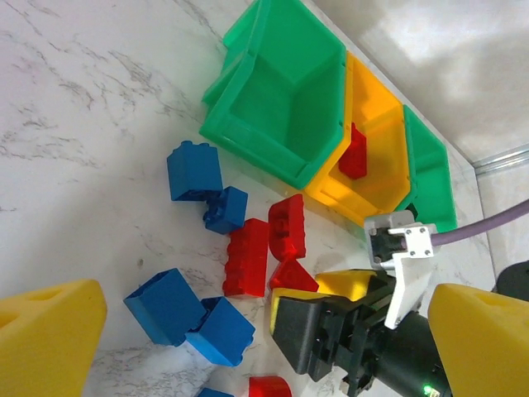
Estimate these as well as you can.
The hand is nearer to either the green bin at column 274, row 99 or the blue brick at column 164, row 305, and that one is the blue brick.
